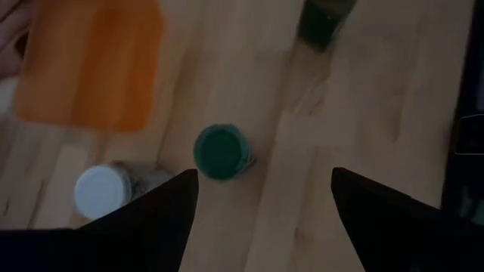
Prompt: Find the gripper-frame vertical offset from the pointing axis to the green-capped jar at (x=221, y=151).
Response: You'd move 2.1 cm down.

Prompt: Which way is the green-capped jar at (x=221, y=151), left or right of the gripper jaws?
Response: The green-capped jar at (x=221, y=151)? left.

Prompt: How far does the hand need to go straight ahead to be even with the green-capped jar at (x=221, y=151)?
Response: Roughly 8.2 cm.

